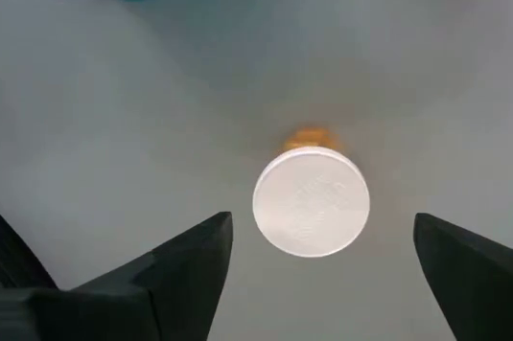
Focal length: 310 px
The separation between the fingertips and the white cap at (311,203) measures 0.9 cm.
